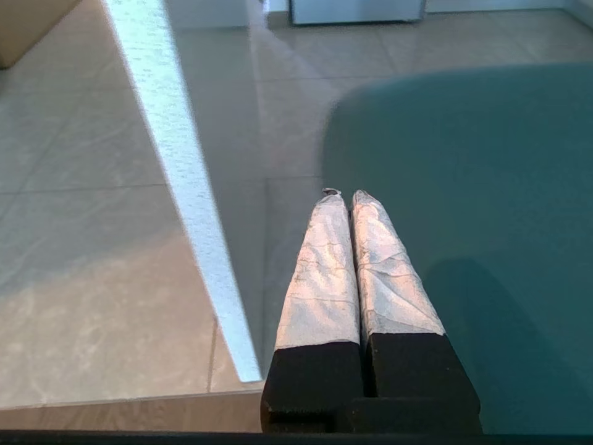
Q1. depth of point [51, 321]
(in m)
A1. 0.87

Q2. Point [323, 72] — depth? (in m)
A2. 1.61

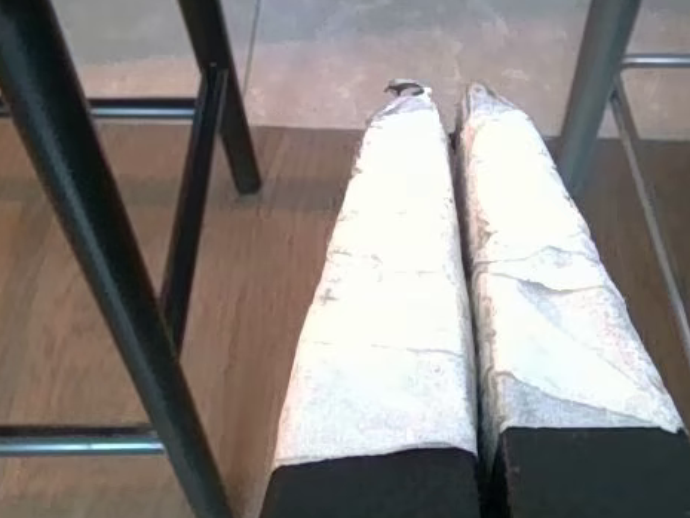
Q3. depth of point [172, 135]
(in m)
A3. 1.05

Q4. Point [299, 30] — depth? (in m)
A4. 1.17

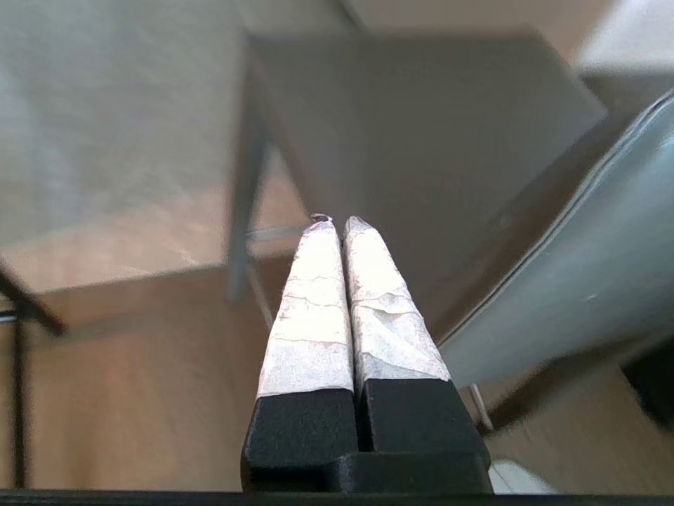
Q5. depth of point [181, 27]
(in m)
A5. 1.42

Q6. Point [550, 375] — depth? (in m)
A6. 0.65

